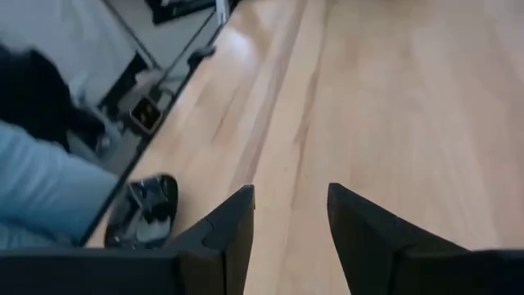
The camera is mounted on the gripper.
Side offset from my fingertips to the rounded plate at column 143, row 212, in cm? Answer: 12.5 cm to the left
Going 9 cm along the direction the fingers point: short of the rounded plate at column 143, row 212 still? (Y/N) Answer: Y
